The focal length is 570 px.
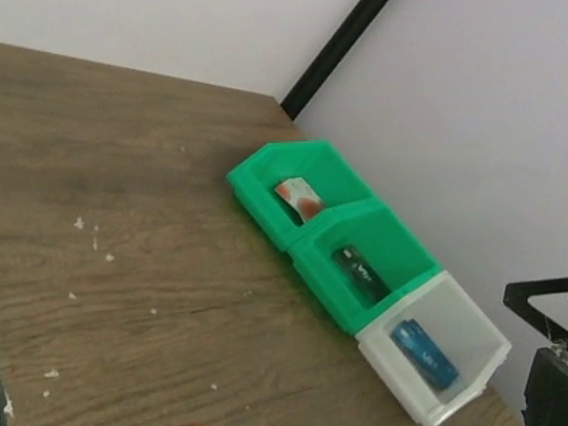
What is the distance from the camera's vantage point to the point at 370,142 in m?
0.964

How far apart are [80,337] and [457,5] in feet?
2.393

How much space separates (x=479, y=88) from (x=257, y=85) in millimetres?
364

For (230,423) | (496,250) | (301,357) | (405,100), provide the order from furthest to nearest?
(405,100)
(496,250)
(301,357)
(230,423)

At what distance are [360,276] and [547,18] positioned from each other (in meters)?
0.443

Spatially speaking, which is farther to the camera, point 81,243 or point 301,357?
point 301,357

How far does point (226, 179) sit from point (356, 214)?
175mm

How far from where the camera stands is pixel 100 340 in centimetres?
46.0

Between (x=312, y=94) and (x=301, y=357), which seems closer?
(x=301, y=357)

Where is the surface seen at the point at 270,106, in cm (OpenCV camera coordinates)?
(-2.3, -19.0, 99.6)

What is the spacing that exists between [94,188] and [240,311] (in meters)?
0.197

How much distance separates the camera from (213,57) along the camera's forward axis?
86.6 centimetres

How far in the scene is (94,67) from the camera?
29.15 inches

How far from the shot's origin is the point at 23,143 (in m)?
0.560

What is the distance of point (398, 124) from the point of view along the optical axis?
93.1 cm

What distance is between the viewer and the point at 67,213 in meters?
0.531

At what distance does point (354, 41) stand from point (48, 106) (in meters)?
0.557

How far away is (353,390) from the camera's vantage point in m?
0.604

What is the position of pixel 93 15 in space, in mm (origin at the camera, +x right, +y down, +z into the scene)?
(-242, -251, 694)

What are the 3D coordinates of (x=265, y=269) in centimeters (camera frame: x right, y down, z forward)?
(-2.2, 6.4, 65.7)

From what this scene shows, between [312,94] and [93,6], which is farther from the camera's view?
[312,94]

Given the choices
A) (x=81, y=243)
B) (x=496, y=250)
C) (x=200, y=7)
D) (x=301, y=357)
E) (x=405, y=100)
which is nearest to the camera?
(x=81, y=243)

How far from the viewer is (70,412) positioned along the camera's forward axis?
1.325 ft
